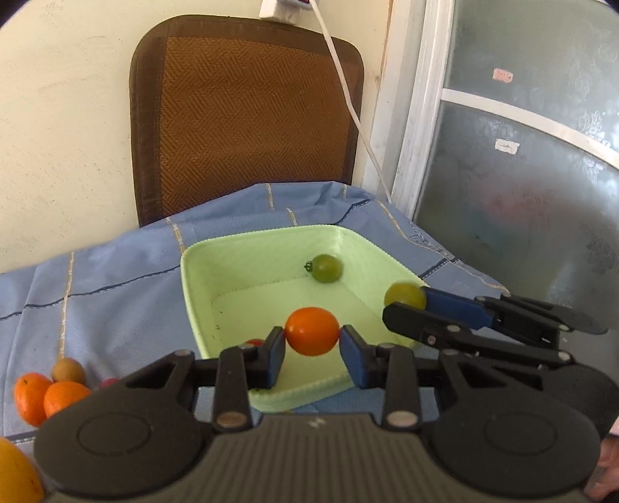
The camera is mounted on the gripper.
Tell me the distance from the viewpoint to the orange fruit at (x=312, y=331). [millimeters] Digits only.
141
Depth estimate for the surface at (x=305, y=300), please. [millimeters] Digits only.
275
Depth to the surface at (x=366, y=363), please. [millimeters] Digits only.
102
